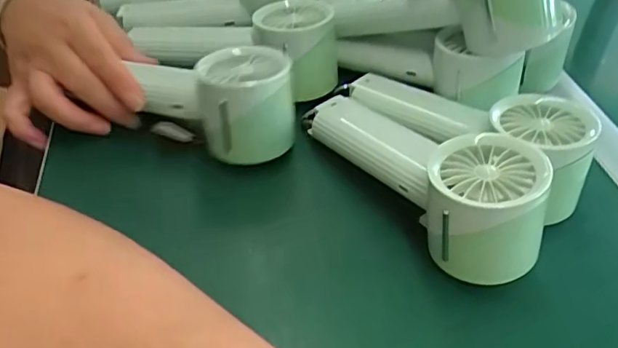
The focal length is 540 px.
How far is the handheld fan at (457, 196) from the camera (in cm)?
34.0
